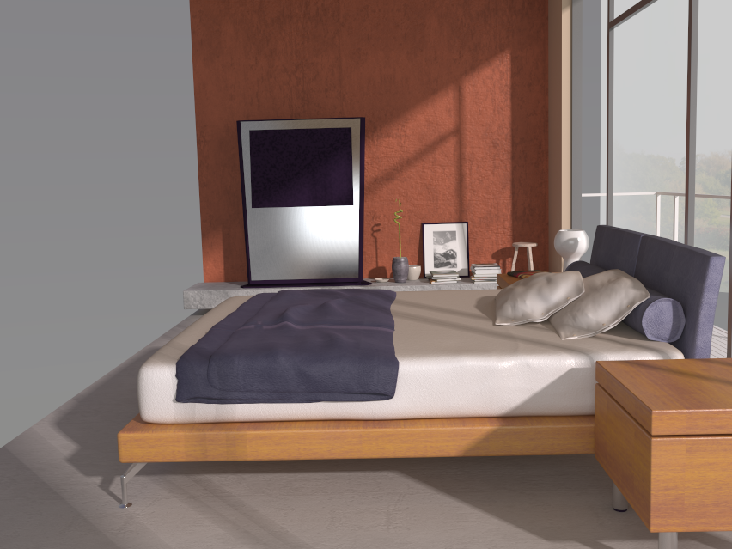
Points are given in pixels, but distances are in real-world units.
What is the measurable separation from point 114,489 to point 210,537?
0.68 meters

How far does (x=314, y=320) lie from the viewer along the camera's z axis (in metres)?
3.73

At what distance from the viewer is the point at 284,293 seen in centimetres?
452

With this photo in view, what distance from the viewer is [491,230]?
7.62 metres

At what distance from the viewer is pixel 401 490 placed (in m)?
3.16

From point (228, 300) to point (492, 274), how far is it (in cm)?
320

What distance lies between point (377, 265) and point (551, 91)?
2.39 m

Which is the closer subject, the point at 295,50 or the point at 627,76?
the point at 295,50

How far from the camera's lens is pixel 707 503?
2.33 metres

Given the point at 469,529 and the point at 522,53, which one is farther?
the point at 522,53

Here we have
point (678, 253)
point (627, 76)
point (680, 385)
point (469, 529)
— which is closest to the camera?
point (680, 385)

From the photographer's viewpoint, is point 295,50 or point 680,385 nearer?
point 680,385

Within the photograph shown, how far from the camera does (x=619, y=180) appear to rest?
23.9 metres

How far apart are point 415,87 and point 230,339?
475 cm

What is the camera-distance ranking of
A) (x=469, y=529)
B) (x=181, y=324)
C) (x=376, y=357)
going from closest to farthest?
(x=469, y=529), (x=376, y=357), (x=181, y=324)

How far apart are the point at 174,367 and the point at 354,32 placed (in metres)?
5.16

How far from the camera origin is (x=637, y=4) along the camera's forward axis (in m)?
5.16

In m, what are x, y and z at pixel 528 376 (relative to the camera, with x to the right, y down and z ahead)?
(0.65, 0.41, 3.03)

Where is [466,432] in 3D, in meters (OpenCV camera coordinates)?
(0.40, 0.62, 3.00)

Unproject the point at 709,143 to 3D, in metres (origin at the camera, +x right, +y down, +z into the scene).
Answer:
(9.99, -3.80, 22.03)

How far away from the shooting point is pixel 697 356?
309 centimetres

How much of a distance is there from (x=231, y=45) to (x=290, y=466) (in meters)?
5.16

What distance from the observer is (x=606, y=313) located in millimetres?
3344
